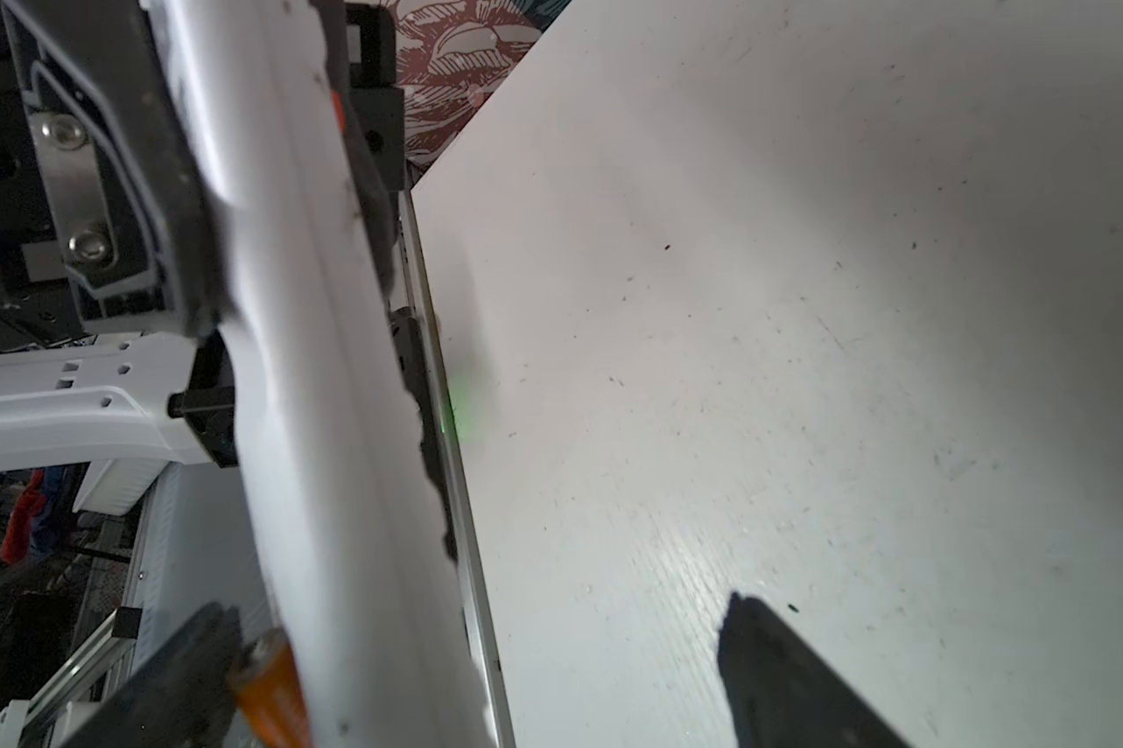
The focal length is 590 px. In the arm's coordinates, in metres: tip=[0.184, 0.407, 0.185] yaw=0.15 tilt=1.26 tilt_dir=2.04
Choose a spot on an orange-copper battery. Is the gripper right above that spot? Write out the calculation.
Orange-copper battery: at (260, 698)
Where the gripper would land: (475, 627)
Offset right in the image ≈ -0.013 m
Offset up in the image ≈ -0.010 m
Image right, in the arm's axes = (cos(yaw), sin(yaw)) = (cos(0.15), sin(0.15)) = (0.989, 0.149)
Image up, in the arm's axes = (-sin(yaw), cos(yaw)) = (-0.149, 0.989)
Move = offset right × image right + offset up × image up = -0.013 × (0.989, 0.149) + (-0.010) × (-0.149, 0.989) = (-0.011, -0.012) m
Goal = tip + move = (0.184, 0.407) + (-0.011, -0.012) = (0.173, 0.395) m
Distance to move = √((-0.011)² + (-0.012)²) = 0.016 m
Lined up (within 0.02 m)? 0.016 < 0.02, so yes
